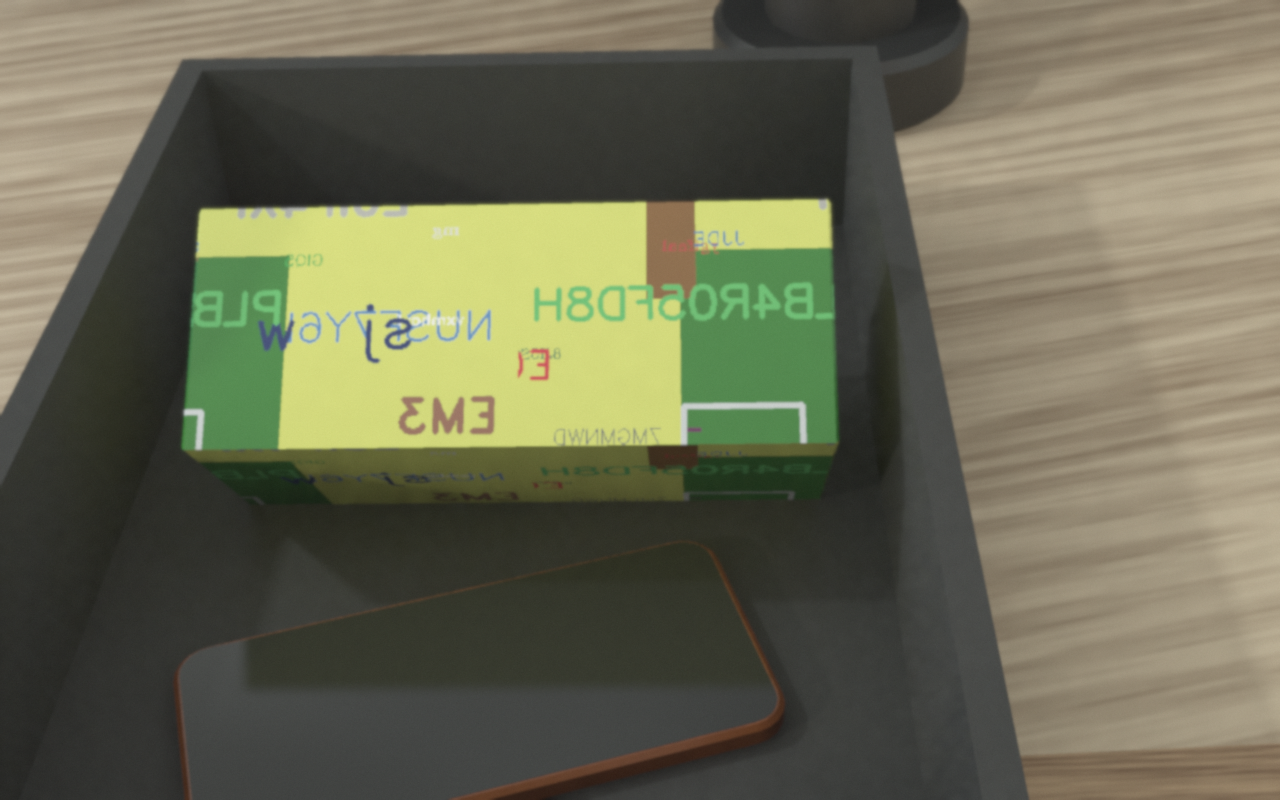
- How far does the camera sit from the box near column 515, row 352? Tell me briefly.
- Estimated at 47.1 centimetres.
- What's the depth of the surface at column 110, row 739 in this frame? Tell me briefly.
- Roughly 46.0 centimetres.
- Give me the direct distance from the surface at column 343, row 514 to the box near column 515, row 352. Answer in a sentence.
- It's about 9.7 centimetres.
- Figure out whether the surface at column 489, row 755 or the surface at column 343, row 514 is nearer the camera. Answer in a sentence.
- The surface at column 489, row 755 is the nearer one.
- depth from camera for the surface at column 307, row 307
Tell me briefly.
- Roughly 47.7 centimetres.
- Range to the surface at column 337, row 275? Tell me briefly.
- Around 47.9 centimetres.
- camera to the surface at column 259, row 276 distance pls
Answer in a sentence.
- It's roughly 48.0 centimetres from the lens.
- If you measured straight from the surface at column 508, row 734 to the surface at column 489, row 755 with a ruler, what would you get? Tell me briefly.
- Roughly 0.8 centimetres.
